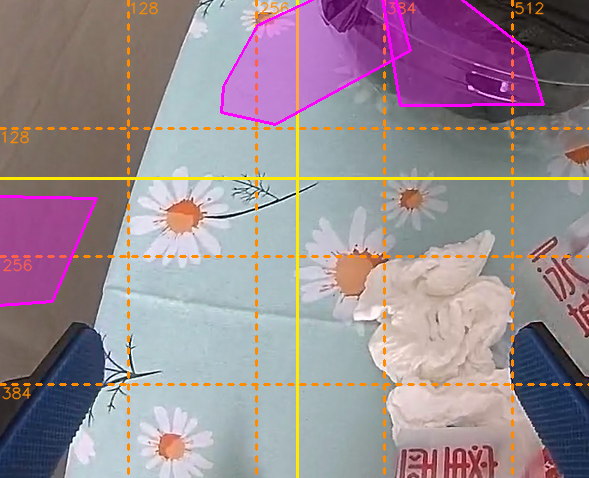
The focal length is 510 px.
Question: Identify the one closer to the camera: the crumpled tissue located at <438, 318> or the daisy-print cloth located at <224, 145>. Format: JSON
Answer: {"result": "crumpled tissue"}

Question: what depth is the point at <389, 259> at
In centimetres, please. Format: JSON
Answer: {"result_cm": 26.7}

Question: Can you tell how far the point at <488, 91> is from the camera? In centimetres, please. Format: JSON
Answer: {"result_cm": 21.6}

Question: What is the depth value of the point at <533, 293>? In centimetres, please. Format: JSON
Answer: {"result_cm": 25.0}

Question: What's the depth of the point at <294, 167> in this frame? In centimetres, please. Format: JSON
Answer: {"result_cm": 29.4}

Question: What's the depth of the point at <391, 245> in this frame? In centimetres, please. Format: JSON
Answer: {"result_cm": 27.0}

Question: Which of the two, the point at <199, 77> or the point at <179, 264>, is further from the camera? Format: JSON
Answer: {"result": "point at <199, 77>"}

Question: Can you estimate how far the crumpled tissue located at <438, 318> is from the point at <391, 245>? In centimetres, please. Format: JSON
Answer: {"result_cm": 6.1}

